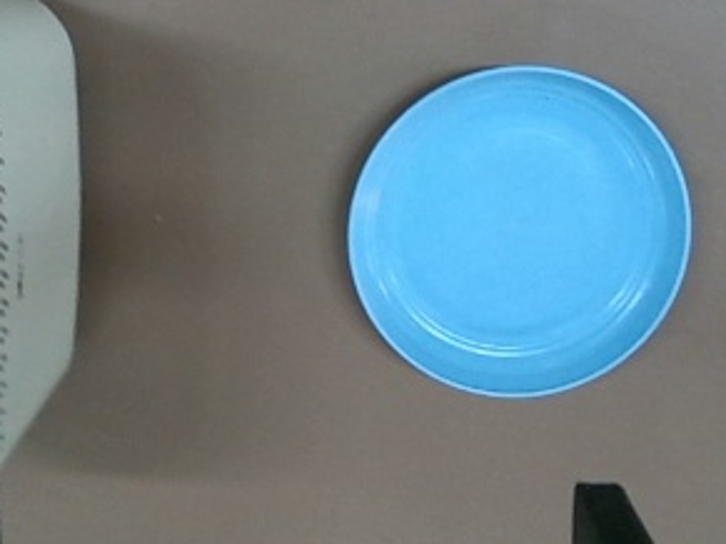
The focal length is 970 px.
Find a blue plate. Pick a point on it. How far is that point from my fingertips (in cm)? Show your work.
Where the fingertips would meet: pixel (293, 506), depth ≈ 16.4 cm
Blue plate: pixel (522, 203), depth ≈ 57.0 cm
Forward = object depth - fingertip depth = 57.0 - 16.4 = 40.6 cm
Right of the fingertips ≈ 10.9 cm
Down from the fingertips ≈ -2.5 cm
Total distance = √(forward² + right² + down²) = √(40.6² + 10.9² + (-2.5)²) = 42.1 cm
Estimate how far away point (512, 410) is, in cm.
60.2
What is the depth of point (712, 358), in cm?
59.8
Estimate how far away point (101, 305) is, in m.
0.584
